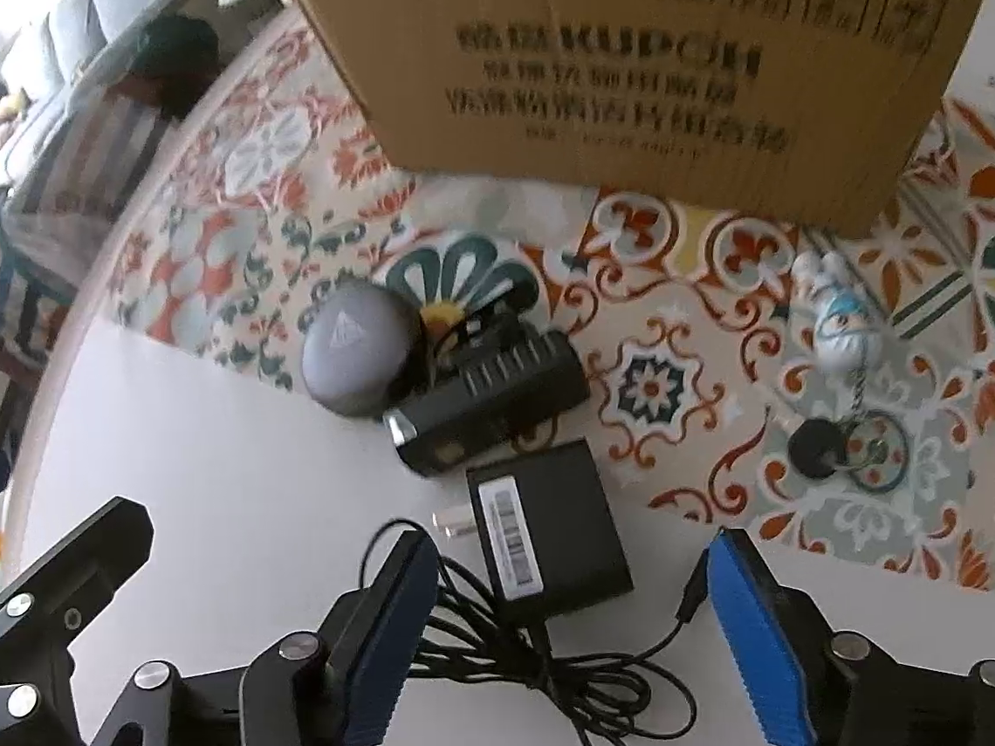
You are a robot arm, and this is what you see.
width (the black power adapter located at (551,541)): 4.0 centimetres
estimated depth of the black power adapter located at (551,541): 15.6 centimetres
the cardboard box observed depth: 12.1 centimetres
